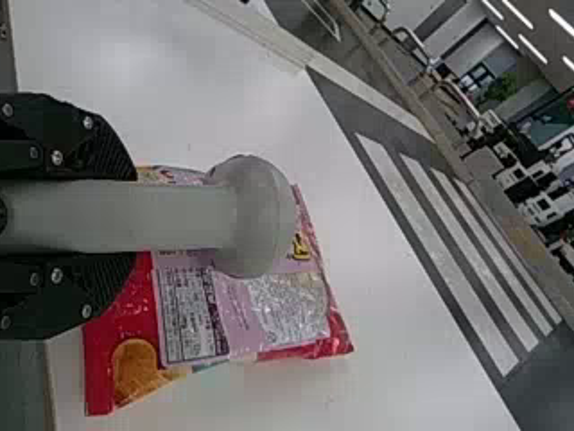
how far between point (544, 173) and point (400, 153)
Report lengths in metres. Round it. around 6.1 m
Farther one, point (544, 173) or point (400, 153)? point (544, 173)
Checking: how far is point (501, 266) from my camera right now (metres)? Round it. around 4.7 m
